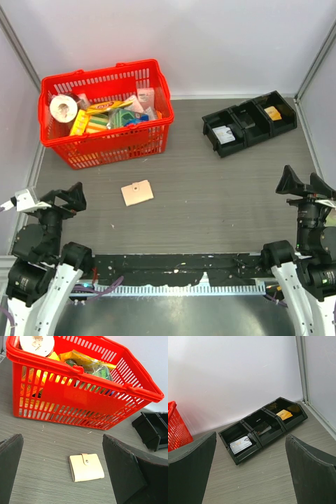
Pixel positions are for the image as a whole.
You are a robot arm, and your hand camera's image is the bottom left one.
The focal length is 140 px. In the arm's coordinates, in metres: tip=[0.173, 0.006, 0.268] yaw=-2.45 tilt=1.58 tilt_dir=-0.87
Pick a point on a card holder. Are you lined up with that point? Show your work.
Card holder: pixel (86, 467)
Where the gripper would land if lowered straight down: (24, 491)
Gap right in the image: about 0.166 m
Gap up in the image: about 0.077 m
Image right, in the arm's axes = (cos(yaw), sin(yaw)) = (cos(-2.45), sin(-2.45)) = (-0.770, -0.638)
Image up, in the arm's axes = (-sin(yaw), cos(yaw)) = (0.638, -0.770)
Move = gap right * image right + gap up * image up = 0.166 * (-0.770, -0.638) + 0.077 * (0.638, -0.770) = (-0.079, -0.165) m
Goal = tip + move = (0.173, 0.006) + (-0.079, -0.165) = (0.094, -0.159) m
Distance to move = sqrt((-0.079)^2 + (-0.165)^2) = 0.183 m
Lined up (within 0.02 m)? 0.183 >= 0.02, so no
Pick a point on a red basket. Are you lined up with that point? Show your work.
Red basket: pixel (75, 369)
Where the gripper would land if lowered straight down: (24, 491)
Gap right in the image: about 0.031 m
Gap up in the image: about 0.181 m
Image right, in the arm's axes = (cos(yaw), sin(yaw)) = (cos(-2.45), sin(-2.45)) = (-0.770, -0.638)
Image up, in the arm's axes = (-sin(yaw), cos(yaw)) = (0.638, -0.770)
Move = gap right * image right + gap up * image up = 0.031 * (-0.770, -0.638) + 0.181 * (0.638, -0.770) = (0.092, -0.159) m
Goal = tip + move = (0.173, 0.006) + (0.092, -0.159) = (0.265, -0.153) m
Distance to move = sqrt(0.092^2 + (-0.159)^2) = 0.184 m
Lined up (within 0.02 m)? 0.184 >= 0.02, so no
